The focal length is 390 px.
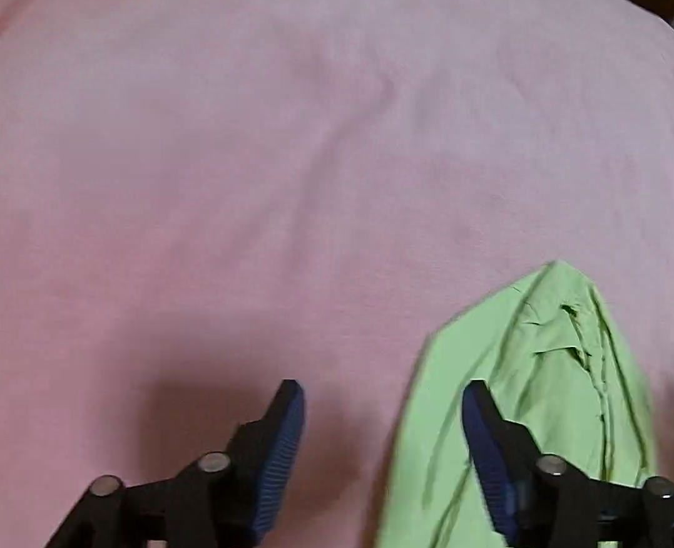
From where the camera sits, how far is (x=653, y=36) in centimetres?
49.4

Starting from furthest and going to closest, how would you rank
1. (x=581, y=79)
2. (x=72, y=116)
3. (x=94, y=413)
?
(x=581, y=79) > (x=72, y=116) > (x=94, y=413)

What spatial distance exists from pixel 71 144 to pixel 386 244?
0.252m

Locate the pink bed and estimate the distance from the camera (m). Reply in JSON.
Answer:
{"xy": [318, 119], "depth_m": 0.263}

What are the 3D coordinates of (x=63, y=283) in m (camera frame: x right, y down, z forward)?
(-0.174, 0.004, 0.200)

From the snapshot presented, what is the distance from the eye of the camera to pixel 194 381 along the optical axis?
194 millimetres

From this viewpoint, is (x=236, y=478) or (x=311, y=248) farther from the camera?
(x=311, y=248)

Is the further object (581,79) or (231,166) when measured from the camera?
(581,79)

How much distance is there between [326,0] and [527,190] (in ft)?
0.908

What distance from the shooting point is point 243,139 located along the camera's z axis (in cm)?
25.0

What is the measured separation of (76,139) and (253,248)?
18.1 cm

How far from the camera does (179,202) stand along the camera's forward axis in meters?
0.228

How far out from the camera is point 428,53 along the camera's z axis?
12.23 inches

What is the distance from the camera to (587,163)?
0.954ft

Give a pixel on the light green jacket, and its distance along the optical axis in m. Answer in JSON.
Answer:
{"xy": [567, 411], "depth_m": 0.203}

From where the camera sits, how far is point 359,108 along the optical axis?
27.2 cm

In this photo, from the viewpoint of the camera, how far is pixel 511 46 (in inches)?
13.47

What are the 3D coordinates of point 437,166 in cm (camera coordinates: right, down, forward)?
(7.0, -7.7, 26.1)

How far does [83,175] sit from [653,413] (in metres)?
0.466
